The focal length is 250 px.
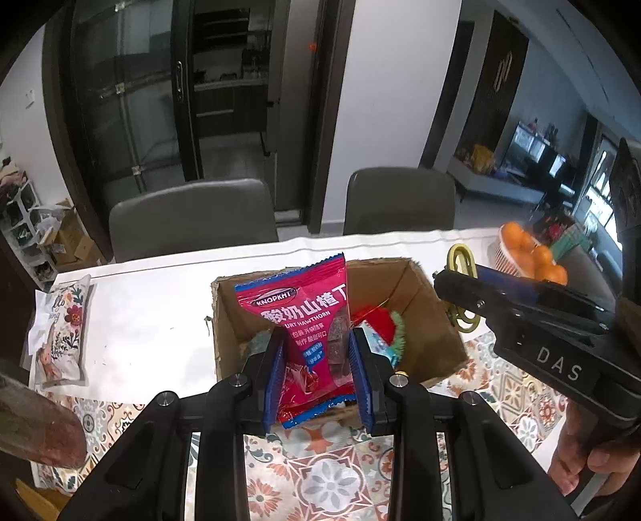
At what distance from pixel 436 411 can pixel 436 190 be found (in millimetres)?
676

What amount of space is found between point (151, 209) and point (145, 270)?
0.404 ft

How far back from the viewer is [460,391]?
324 millimetres

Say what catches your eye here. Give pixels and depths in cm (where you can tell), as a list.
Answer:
- ring toy (461, 261)
- white table (152, 305): 36.5 cm
- red hawthorn snack packet (305, 313): 11.0 cm
- open cardboard box (429, 291)
- floral packet (64, 329)
- patterned cloth (329, 473): 24.0 cm

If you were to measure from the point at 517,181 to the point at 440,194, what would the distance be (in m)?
2.89

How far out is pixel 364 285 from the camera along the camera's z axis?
1.000 ft

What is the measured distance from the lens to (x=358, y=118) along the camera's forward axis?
1.07m

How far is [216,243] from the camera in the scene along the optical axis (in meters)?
0.48

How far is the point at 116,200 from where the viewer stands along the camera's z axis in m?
1.11

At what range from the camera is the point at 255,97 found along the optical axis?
229.7 cm

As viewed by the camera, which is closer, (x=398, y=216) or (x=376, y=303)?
(x=376, y=303)

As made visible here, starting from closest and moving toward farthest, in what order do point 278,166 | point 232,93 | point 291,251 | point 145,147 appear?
point 291,251
point 145,147
point 278,166
point 232,93

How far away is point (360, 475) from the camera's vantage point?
0.24 metres

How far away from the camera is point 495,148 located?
2150 mm

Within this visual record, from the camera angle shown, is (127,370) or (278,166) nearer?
(127,370)

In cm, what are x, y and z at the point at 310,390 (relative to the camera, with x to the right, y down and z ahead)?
(-0.4, 6.1, 11.8)

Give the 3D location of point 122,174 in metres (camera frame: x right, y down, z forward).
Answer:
(-1.134, -0.572, 1.010)

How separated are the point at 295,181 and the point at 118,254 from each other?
132.6 cm
